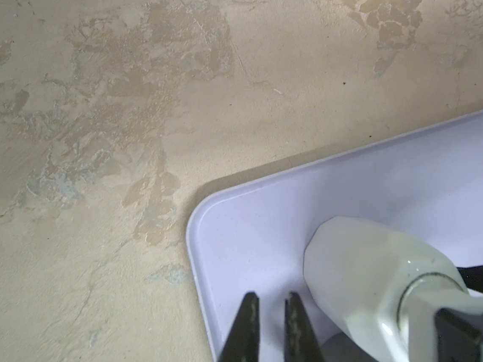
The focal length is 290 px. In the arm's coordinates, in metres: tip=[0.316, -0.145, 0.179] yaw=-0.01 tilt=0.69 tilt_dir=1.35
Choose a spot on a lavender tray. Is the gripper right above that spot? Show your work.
Lavender tray: at (459, 183)
Spot straight below the gripper: (246, 249)
Error right in the picture ~ 0.216 m
Error up in the picture ~ 0.055 m
Picture right, in the arm's axes = (cos(yaw), sin(yaw)) = (cos(-0.01), sin(-0.01)) = (1.000, -0.010)
Picture up, in the arm's axes = (-sin(yaw), cos(yaw)) = (0.010, 1.000)
Move = error right * picture right + error up * picture up = 0.216 * (1.000, -0.010) + 0.055 * (0.010, 1.000) = (0.217, 0.053) m
New position = tip + move = (0.316, -0.145) + (0.217, 0.053) = (0.533, -0.092) m
Length of the move = sqrt(0.217**2 + 0.053**2) = 0.223 m
Lined up (within 0.02 m)? 0.223 >= 0.02, so no
